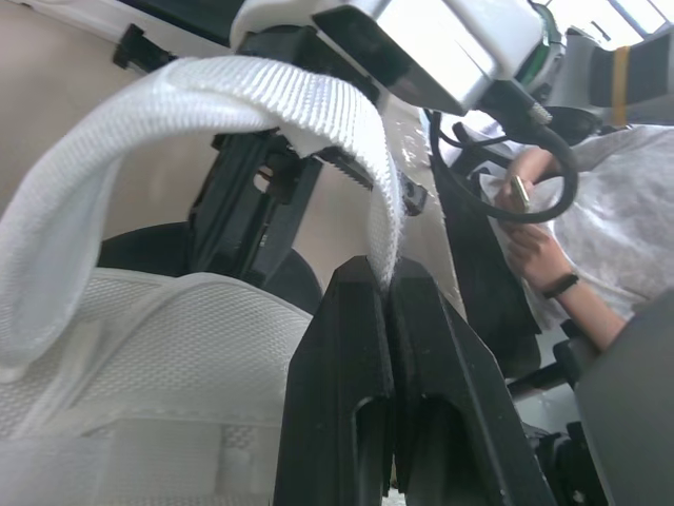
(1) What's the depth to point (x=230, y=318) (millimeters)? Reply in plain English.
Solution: 98 mm, roughly.
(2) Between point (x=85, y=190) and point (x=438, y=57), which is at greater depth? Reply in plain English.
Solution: point (x=438, y=57)
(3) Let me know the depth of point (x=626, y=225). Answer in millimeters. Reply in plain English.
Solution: Roughly 794 mm.
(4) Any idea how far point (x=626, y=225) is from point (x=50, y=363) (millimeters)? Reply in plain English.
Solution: Straight line: 940 mm.
